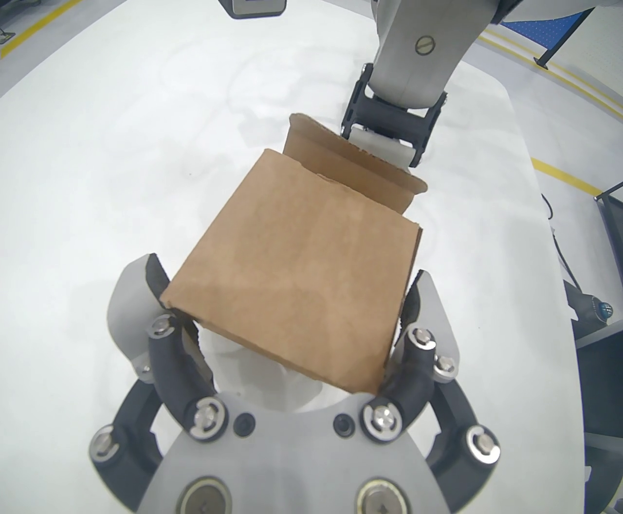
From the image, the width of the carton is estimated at 9.2 cm.
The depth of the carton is 10.2 cm.
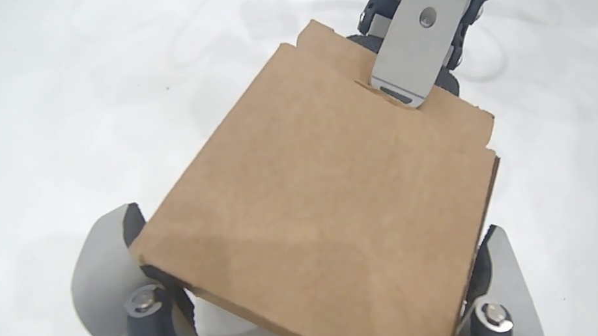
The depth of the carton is 9.9 cm.
